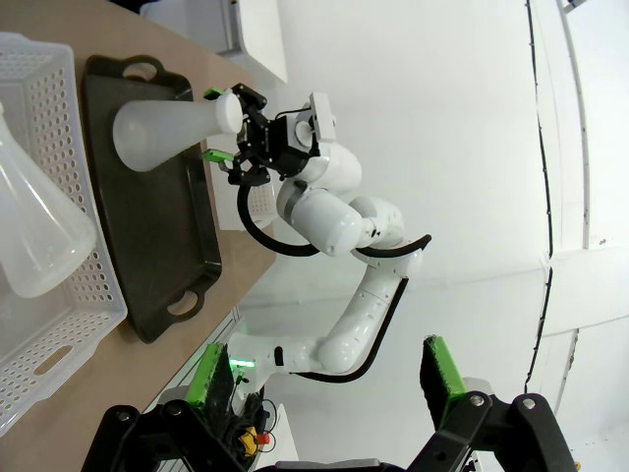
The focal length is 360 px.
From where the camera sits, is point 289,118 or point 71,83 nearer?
point 71,83

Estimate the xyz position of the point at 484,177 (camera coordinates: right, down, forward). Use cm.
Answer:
(79.4, -29.4, 151.5)

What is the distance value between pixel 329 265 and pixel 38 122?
1.528m

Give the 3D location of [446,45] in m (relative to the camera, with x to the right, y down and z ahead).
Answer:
(0.623, -0.913, 1.416)

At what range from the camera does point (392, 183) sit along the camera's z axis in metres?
1.608

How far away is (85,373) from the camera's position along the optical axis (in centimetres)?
34.0

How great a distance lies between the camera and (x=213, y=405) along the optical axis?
0.106 meters

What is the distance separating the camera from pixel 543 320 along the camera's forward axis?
1.557m

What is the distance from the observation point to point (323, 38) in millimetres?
1514

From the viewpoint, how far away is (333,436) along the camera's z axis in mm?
1949

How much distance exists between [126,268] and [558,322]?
1974 millimetres

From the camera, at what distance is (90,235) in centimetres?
28.5

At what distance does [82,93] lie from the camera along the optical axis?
14.05 inches

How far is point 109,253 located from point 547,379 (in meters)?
2.188

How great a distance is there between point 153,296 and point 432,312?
58.70 inches

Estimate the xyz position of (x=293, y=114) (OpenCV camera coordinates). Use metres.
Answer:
(-0.030, -0.186, 0.502)

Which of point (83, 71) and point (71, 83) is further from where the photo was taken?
point (83, 71)

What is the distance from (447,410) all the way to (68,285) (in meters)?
0.393

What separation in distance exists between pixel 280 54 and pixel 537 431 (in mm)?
1688

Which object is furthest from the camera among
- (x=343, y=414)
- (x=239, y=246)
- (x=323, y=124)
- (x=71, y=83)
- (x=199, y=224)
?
(x=343, y=414)

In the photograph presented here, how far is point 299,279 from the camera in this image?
1777 mm

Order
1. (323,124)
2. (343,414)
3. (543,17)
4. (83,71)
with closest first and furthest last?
(83,71) < (323,124) < (543,17) < (343,414)

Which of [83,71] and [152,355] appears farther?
[152,355]
